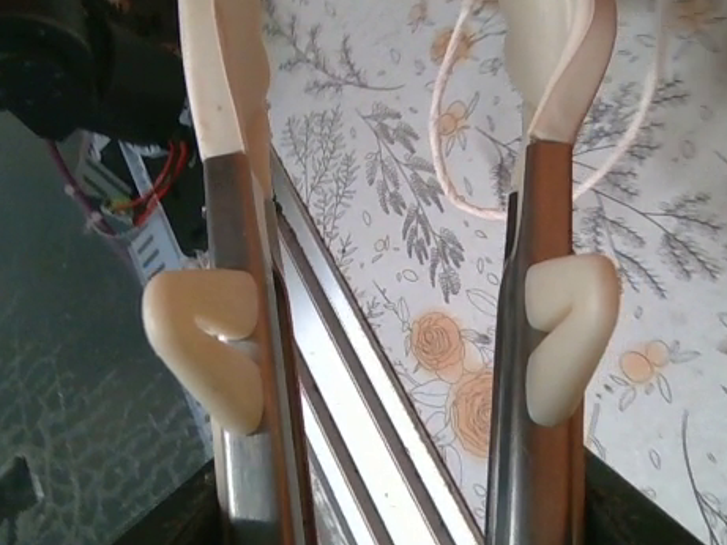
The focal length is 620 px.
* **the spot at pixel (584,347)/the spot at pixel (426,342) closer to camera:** The spot at pixel (584,347)
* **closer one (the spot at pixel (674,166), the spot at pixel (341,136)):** The spot at pixel (674,166)
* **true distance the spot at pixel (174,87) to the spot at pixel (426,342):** 8.1 inches
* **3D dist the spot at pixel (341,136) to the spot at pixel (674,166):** 6.5 inches
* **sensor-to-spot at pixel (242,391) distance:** 2.9 inches
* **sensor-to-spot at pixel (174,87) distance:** 13.9 inches
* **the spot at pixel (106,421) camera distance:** 15.8 inches
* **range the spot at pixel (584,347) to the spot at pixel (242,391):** 1.5 inches
